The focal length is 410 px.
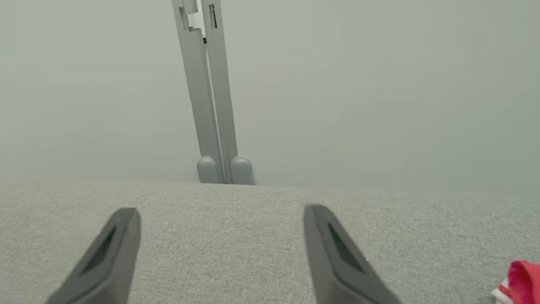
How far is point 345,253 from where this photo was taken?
9.6cm

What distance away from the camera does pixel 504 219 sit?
0.345 meters

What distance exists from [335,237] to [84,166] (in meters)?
0.836

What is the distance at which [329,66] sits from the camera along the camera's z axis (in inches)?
26.05

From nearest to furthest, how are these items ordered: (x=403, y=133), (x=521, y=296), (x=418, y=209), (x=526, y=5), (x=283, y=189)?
1. (x=521, y=296)
2. (x=418, y=209)
3. (x=283, y=189)
4. (x=526, y=5)
5. (x=403, y=133)

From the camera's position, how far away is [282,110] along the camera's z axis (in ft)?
2.315

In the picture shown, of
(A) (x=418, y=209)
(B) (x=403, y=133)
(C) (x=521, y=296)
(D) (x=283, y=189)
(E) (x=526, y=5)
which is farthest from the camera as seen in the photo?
(B) (x=403, y=133)

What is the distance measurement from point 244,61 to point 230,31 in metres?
0.051

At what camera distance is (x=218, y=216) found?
364mm

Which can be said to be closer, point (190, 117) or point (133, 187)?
point (133, 187)

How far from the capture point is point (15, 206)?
0.403m

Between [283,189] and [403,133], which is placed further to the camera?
[403,133]

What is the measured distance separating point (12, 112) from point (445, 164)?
0.824 m

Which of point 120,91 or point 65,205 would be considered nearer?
point 65,205

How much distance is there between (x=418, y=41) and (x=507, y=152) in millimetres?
220

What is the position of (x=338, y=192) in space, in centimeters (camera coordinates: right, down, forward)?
(6.3, 3.9, 40.1)

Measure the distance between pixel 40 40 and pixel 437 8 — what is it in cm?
65.5

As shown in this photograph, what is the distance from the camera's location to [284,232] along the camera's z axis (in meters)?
0.335

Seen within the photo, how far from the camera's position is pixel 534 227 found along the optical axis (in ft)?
1.091

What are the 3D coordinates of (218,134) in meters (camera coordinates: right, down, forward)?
(-0.095, -0.031, 0.751)

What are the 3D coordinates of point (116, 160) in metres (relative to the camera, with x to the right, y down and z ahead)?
(-0.314, 0.016, 0.809)

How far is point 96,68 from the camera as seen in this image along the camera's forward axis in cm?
72.8

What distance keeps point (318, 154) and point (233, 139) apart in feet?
0.496
